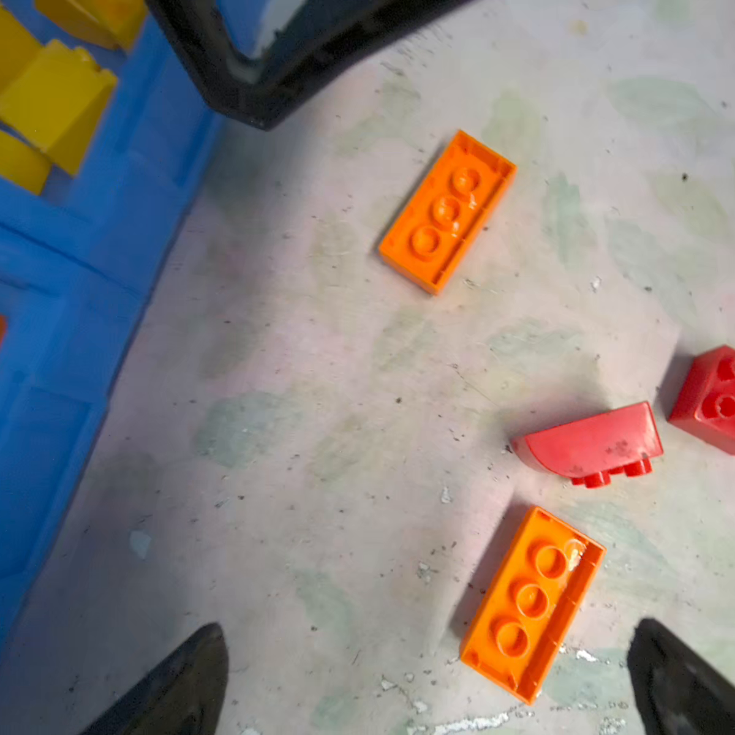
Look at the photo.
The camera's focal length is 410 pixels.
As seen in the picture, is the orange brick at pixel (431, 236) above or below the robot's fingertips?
above
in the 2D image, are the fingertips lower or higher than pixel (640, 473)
lower
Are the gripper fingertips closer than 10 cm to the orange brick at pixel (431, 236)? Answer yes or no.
no
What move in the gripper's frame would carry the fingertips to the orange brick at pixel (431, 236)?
right 0.1 cm, then up 6.3 cm, then forward 13.2 cm
